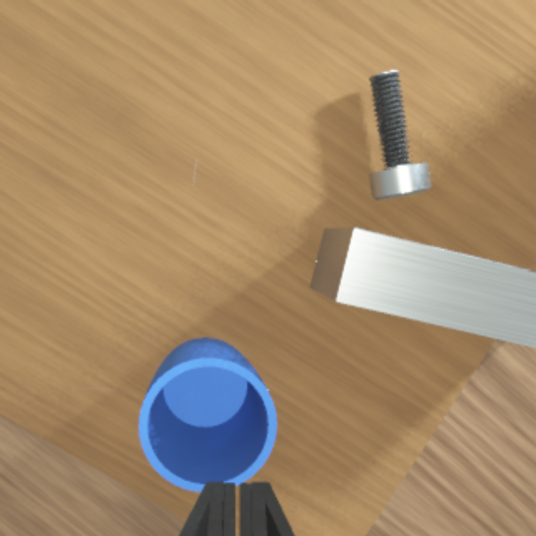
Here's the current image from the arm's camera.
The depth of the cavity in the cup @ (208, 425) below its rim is 6 centimetres.
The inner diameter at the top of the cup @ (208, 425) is 4 centimetres.
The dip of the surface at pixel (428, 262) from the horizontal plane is 0 degrees.
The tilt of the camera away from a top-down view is 7 degrees.
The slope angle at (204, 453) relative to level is 87 degrees.
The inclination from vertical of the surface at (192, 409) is 90 degrees.
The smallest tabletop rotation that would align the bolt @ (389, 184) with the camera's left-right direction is 80 degrees.
